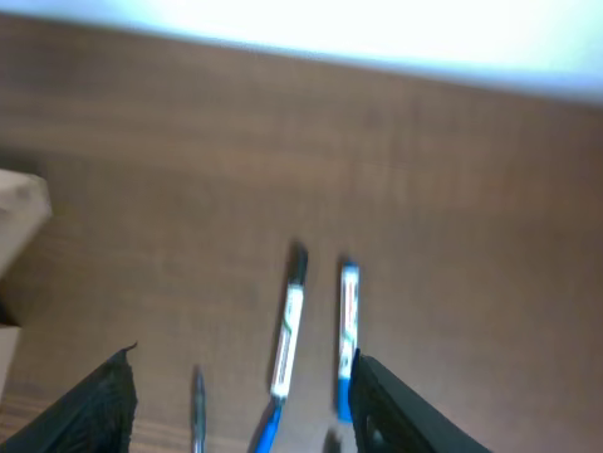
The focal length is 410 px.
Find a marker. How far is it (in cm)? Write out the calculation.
Location: (349, 276)
Edges: (345, 422), (350, 262)
Apparent size = √((350 - 345)² + (422 - 262)²) = 160 px
Actual size ≈ 14.5 cm
Depth = focal length · actual size / apparent size = 410 · 14.5 / 160 = 37.2 cm
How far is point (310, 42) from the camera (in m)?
0.424
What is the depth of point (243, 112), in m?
0.425
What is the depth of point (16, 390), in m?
0.365
